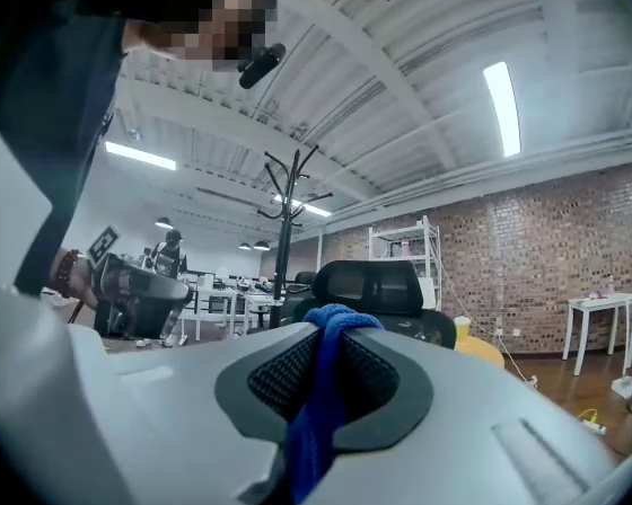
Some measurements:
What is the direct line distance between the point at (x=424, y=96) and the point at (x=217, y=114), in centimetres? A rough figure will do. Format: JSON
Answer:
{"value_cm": 243}
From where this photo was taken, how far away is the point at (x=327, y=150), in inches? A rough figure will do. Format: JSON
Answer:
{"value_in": 94}
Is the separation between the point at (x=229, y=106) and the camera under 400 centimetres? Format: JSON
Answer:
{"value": true}
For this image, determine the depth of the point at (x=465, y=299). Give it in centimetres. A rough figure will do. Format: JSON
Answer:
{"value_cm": 198}
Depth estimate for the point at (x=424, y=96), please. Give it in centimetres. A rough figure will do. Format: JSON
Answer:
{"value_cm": 117}
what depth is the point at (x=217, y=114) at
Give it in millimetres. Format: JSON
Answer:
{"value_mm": 1584}
